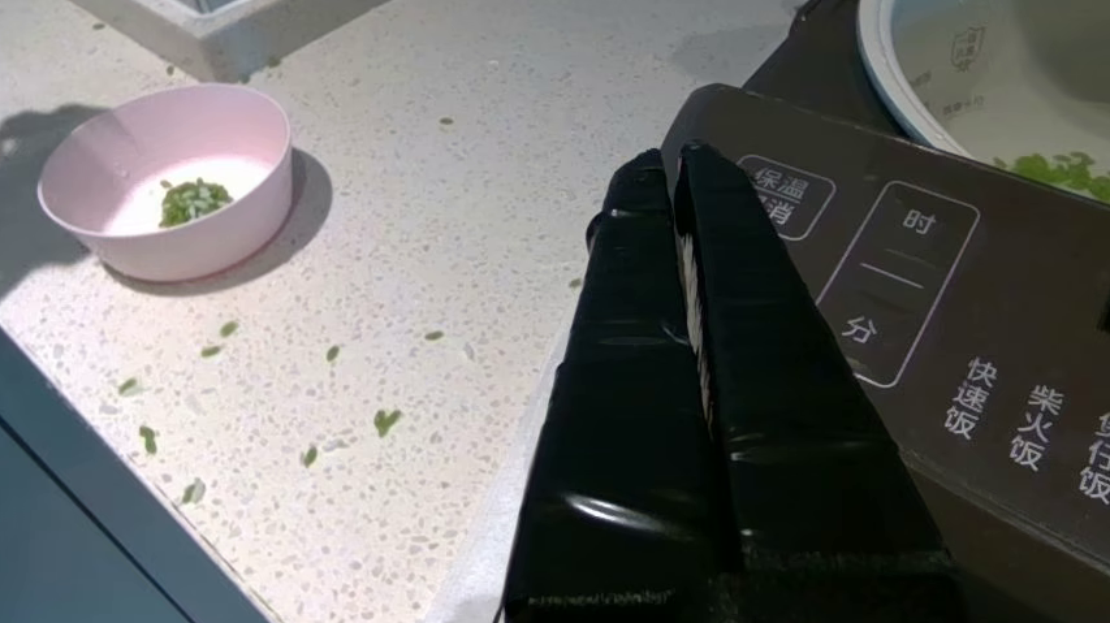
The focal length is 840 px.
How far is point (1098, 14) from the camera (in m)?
0.35
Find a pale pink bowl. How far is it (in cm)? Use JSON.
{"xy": [204, 132], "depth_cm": 46.8}
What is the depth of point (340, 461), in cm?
34.7
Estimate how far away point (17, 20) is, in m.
0.60
